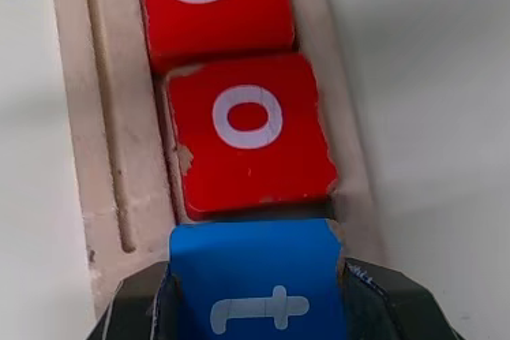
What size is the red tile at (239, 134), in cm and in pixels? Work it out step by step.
Actual span: about 3.0 cm
Edge pixels: (179, 145), (318, 122)
Span in pixels = sqrt((318 - 179)^2 + (145 - 122)^2) = 141 px
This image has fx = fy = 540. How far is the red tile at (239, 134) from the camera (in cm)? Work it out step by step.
Distance from the camera = focal length * actual span / span in pixels = 540 * 3.0 / 141 = 11.5 cm
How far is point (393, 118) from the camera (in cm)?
13.0
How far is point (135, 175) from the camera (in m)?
0.121
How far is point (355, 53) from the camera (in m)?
0.133
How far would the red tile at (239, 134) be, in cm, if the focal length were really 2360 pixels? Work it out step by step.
Distance from the camera = focal length * actual span / span in pixels = 2360 * 3.0 / 141 = 50.2 cm
